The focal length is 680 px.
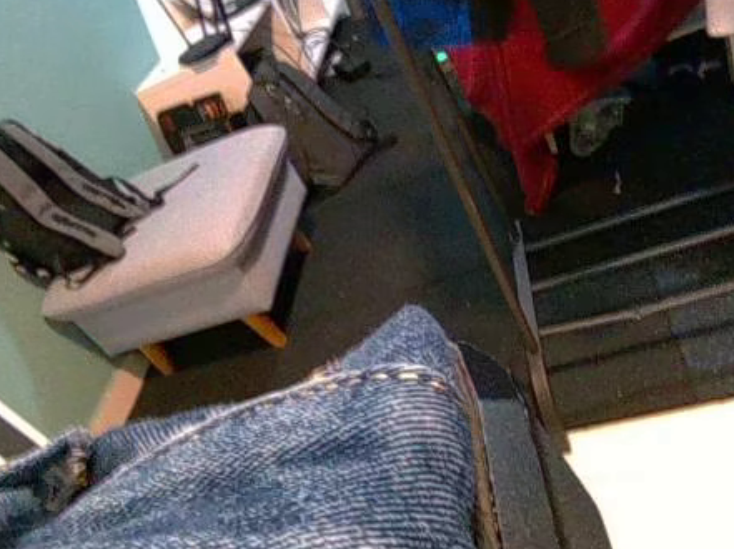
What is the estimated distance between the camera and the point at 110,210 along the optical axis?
57.57 inches

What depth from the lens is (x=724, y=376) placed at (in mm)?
1015

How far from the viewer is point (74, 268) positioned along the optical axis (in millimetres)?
1405

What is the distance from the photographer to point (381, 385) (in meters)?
0.077

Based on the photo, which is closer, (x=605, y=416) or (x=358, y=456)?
(x=358, y=456)

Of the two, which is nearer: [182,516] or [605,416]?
[182,516]

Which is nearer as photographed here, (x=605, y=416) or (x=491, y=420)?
(x=491, y=420)

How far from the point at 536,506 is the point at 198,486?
0.038m

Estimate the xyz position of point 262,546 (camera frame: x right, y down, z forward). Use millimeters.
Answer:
(-10, 25, 63)

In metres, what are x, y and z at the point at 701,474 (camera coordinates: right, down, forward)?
(0.470, 0.281, 0.937)

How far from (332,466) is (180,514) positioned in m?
0.020

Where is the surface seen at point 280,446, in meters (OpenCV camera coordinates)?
(-0.010, 0.019, 0.075)

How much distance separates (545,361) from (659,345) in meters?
0.195

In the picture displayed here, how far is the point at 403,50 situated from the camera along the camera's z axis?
71.4 cm

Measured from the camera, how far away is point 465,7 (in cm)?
76.6

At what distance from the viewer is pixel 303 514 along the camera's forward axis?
0.212 feet

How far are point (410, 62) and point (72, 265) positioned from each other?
964 mm

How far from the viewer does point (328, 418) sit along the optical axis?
0.075 meters

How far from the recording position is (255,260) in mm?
1397
